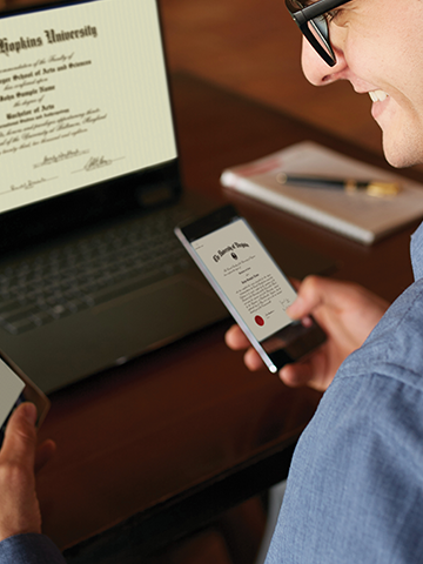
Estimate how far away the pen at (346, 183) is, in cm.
124.8
